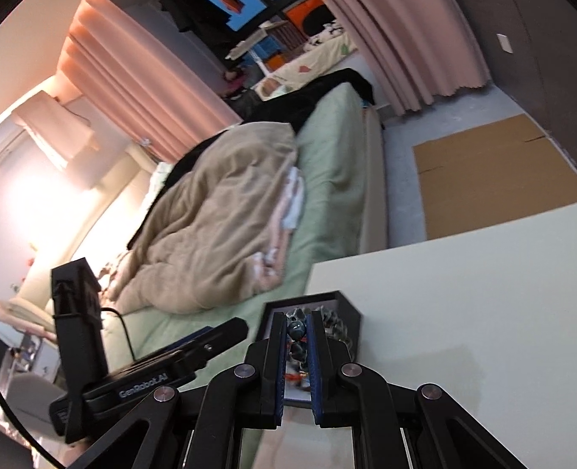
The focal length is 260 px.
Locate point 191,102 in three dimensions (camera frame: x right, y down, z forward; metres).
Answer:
(-0.724, -1.000, 1.692)

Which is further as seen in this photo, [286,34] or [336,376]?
[286,34]

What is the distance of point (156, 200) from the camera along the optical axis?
2.939ft

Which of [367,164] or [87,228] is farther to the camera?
[87,228]

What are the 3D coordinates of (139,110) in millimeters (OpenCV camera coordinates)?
(-1252, -1070, 1758)

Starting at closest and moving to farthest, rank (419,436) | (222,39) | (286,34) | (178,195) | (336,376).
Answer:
(419,436) → (336,376) → (178,195) → (222,39) → (286,34)

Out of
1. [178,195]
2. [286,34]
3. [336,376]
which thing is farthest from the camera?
[286,34]

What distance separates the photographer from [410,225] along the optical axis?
2.919ft

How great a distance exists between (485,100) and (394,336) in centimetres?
153.6

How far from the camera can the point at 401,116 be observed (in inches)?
56.98

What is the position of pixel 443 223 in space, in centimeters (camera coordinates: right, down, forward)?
(53.7, -4.6, 79.1)

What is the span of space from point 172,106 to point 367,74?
1436mm

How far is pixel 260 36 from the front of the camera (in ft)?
4.517

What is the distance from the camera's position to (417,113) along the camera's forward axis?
1357mm

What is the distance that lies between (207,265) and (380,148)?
0.968m

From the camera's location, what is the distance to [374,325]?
0.261 meters

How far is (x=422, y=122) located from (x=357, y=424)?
158.5 centimetres

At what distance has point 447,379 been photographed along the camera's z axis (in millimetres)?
172

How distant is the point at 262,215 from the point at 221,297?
0.638 ft

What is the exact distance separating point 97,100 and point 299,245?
252.8 cm

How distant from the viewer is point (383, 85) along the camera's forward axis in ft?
4.101

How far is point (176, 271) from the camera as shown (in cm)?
58.4

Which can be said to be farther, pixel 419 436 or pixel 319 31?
pixel 319 31
